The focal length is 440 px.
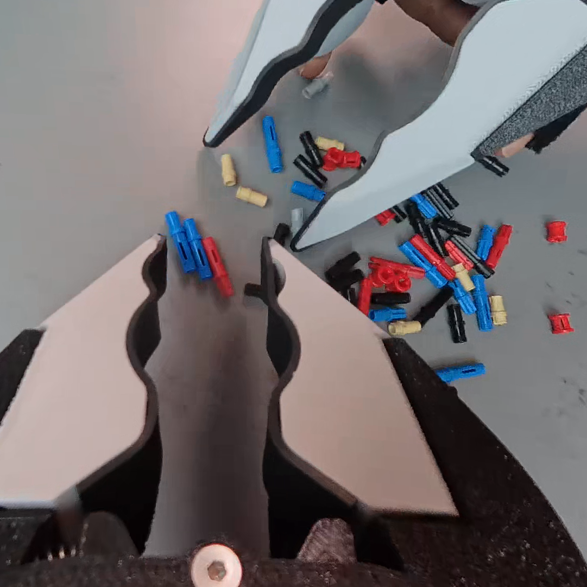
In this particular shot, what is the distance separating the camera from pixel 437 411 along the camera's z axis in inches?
3.27

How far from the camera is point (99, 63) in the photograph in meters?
0.166

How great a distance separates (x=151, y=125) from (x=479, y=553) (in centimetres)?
16.9

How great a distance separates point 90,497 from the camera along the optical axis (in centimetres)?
6.1

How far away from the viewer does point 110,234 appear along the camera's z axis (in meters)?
0.153

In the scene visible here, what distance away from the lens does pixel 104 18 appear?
0.561ft

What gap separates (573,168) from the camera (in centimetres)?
24.8

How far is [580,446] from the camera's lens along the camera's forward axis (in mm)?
210

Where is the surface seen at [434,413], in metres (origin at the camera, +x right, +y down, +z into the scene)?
(0.023, 0.021, 0.083)

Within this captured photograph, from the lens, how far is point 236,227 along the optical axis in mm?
173

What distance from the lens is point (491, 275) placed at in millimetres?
206

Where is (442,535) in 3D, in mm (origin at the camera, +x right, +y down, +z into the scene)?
(19, 33, 64)

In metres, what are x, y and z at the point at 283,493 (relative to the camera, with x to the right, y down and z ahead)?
(-0.003, 0.034, 0.076)

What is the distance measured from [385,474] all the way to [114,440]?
0.043 m
